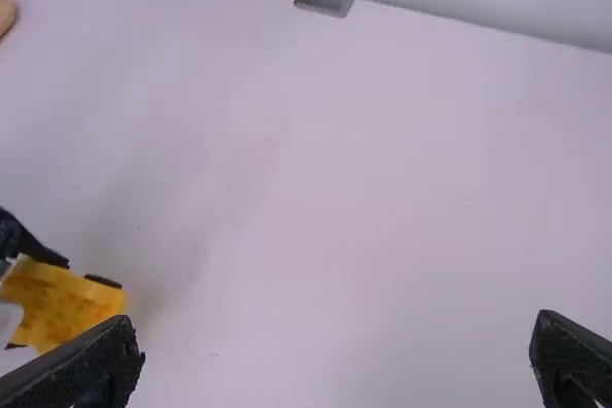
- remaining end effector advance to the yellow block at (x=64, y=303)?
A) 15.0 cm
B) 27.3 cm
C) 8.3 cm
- A
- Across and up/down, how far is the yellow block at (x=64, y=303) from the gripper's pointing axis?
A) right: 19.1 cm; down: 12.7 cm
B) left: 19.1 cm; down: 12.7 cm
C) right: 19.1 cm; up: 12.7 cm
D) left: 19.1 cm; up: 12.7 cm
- B
